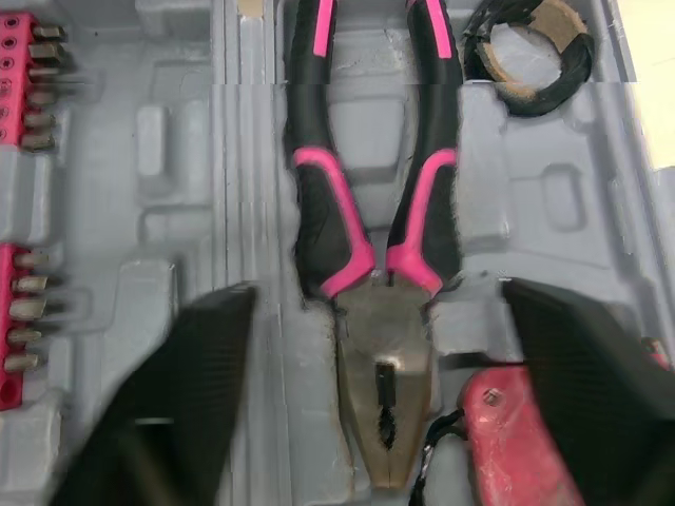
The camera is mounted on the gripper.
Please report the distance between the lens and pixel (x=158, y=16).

14.1 centimeters

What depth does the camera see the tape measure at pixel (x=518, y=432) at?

11.1 centimeters

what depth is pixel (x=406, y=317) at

11.4 centimeters

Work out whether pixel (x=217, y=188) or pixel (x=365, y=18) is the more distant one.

pixel (x=365, y=18)

